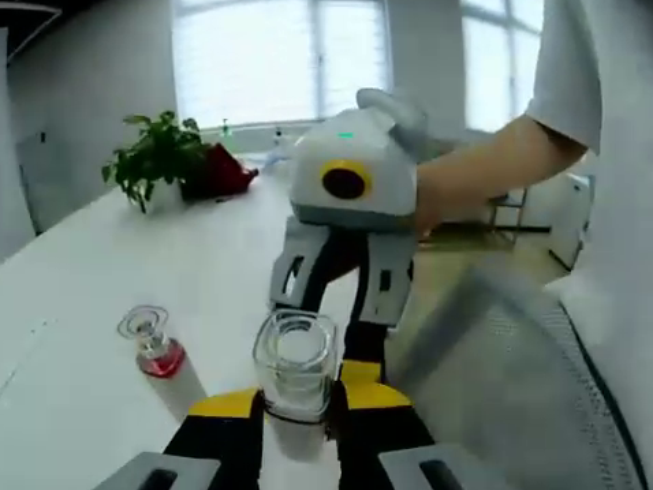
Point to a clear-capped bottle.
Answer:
(294,361)

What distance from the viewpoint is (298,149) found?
0.149 m

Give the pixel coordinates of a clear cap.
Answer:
(153, 347)

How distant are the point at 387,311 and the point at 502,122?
2867 mm

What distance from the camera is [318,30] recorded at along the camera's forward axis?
185.6 cm

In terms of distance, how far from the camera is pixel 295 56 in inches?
76.82

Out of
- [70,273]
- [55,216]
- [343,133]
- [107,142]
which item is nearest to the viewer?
[343,133]

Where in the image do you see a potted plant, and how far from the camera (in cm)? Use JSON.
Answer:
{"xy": [161, 152], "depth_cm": 75.4}

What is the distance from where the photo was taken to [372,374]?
5.53 inches

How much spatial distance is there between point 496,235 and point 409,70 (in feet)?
5.513

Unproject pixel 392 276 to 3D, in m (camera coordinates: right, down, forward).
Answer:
(0.040, 0.019, 0.171)

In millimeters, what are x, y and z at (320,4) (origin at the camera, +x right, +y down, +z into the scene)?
(20, -1928, 1739)

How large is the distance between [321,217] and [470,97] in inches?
103.86

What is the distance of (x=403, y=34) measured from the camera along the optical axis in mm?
1846

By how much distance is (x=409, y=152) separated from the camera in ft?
0.518

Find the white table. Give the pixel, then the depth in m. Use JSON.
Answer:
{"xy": [56, 332], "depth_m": 0.340}

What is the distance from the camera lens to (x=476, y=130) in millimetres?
2238

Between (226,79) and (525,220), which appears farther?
(525,220)

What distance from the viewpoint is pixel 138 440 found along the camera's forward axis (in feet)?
0.727

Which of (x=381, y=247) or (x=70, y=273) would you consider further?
(x=70, y=273)

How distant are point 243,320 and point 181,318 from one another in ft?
0.354
